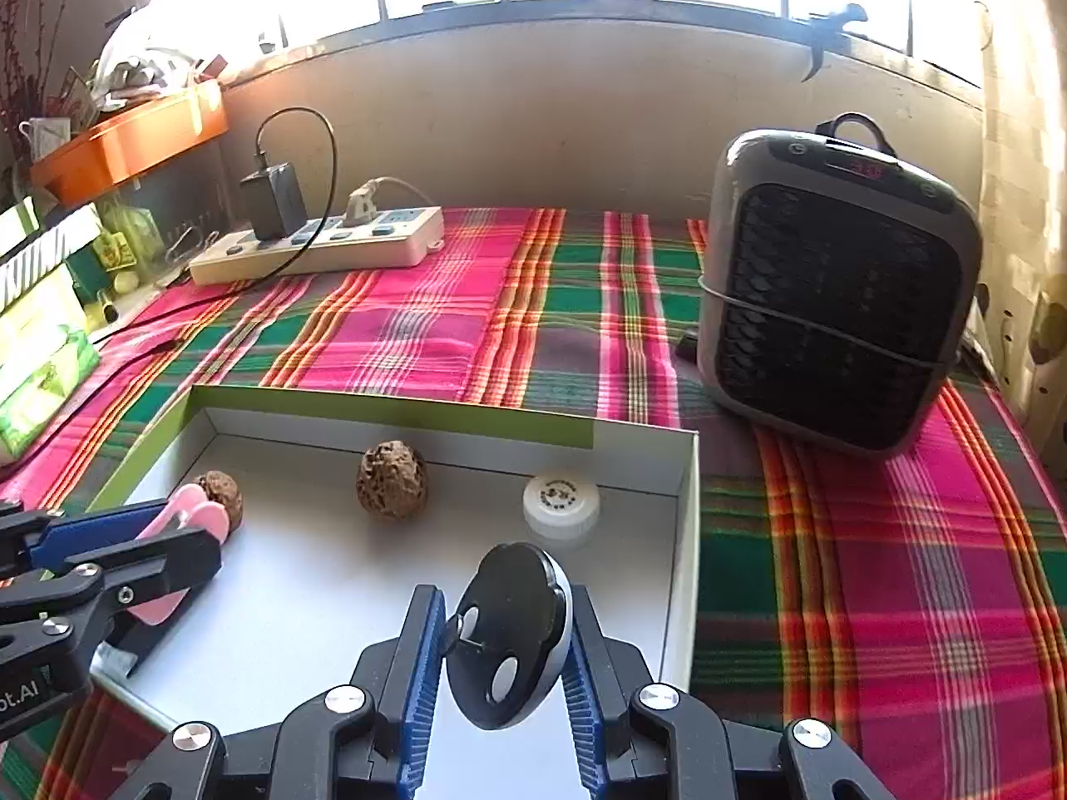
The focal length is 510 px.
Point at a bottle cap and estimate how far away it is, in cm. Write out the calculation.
Position in the image: (560, 501)
Endpoints: (522, 507), (599, 510)
Size in the image = sqrt((599 - 522)^2 + (510 - 507)^2) = 77 px
Real size ≈ 2.7 cm
Depth = focal length * real size / size in the image = 510 * 2.7 / 77 = 17.9 cm
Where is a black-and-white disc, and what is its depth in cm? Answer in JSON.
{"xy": [511, 638], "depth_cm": 9.9}
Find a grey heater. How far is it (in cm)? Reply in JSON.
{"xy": [840, 288], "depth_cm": 15.1}
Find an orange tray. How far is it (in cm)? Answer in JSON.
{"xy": [133, 135], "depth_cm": 35.1}
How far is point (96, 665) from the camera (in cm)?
15.0
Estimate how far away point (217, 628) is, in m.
0.174
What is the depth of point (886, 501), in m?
0.182
